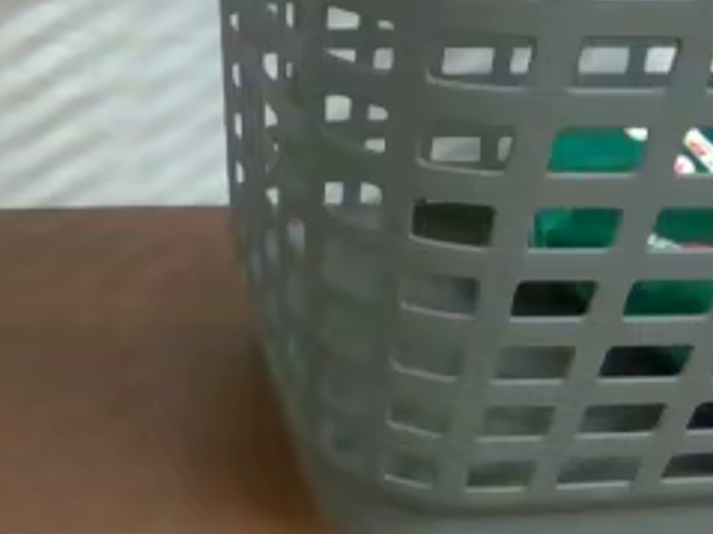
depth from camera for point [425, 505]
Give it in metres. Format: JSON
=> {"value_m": 0.339}
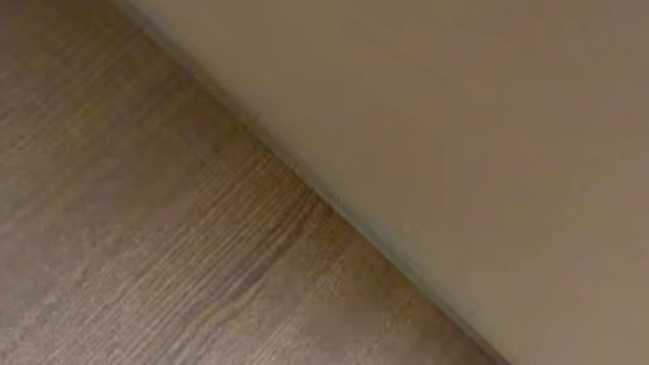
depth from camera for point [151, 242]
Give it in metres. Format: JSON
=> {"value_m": 0.490}
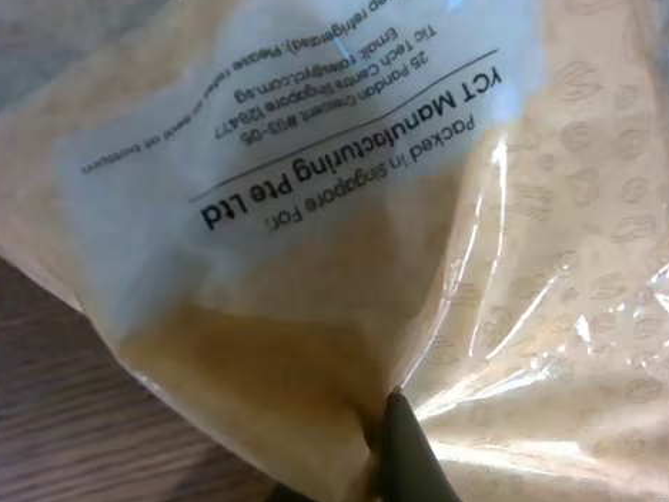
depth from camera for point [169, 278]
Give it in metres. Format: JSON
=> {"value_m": 0.092}
